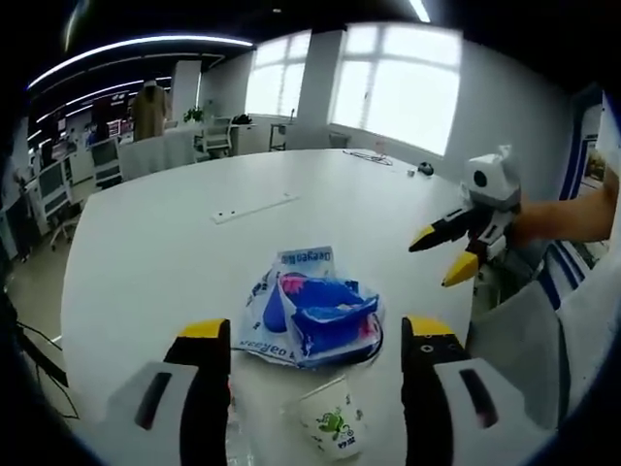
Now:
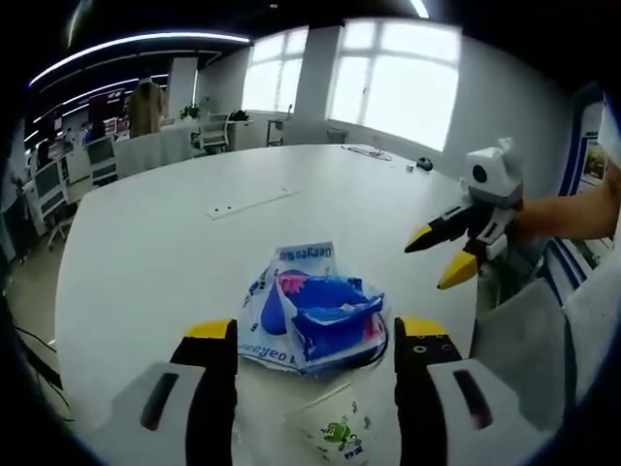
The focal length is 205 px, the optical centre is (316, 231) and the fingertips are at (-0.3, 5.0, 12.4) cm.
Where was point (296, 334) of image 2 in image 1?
[295, 331]
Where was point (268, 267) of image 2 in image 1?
[270, 270]
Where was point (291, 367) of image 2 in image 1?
[290, 361]
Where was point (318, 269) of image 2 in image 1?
[317, 272]
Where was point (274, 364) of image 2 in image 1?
[274, 359]
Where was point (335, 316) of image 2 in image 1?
[331, 314]
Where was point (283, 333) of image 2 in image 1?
[284, 331]
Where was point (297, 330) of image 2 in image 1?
[296, 327]
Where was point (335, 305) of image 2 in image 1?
[332, 305]
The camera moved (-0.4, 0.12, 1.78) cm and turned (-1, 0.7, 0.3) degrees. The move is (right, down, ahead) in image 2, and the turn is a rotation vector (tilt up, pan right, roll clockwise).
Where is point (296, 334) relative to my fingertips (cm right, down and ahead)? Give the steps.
Match in image 1: (295, 331)
Lens distortion: small
Without the rotation = (295, 331) rotated by (1, -0.7, -0.3) degrees = (293, 327)
Disparity in y = 327 - 334 = -7 px, too small to triangulate
Depth by eye ~ 17.3 cm
Right of the camera ~ -1.8 cm
Down from the camera ~ 9.6 cm
From the fingertips = (right, down, depth) - fingertips = (-1.8, 9.6, 17.3) - (-0.3, 5.0, 12.4) = (-1.5, 4.6, 4.9) cm
Between the fingers? no
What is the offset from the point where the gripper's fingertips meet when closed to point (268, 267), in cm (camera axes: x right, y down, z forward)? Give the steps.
Match in image 1: (270, 270)
Lens distortion: small
Without the rotation = (270, 270) rotated by (1, -0.7, -0.3) degrees = (268, 267)
Disparity in x = 268 - 268 = 0 px, too small to triangulate
Depth by eye ~ 32.7 cm
Right of the camera ~ -7.9 cm
Down from the camera ~ 6.0 cm
From the fingertips = (right, down, depth) - fingertips = (-7.9, 6.0, 32.7) - (-0.3, 5.0, 12.4) = (-7.6, 1.0, 20.3) cm
Between the fingers? no
